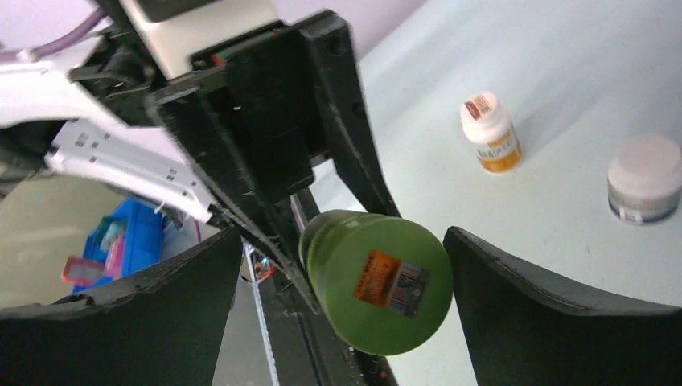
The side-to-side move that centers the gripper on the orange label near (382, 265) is 0.014 m right.
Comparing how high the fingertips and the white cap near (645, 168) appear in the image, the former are lower.
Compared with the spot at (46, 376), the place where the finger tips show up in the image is higher.
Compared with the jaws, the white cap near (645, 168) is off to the right.
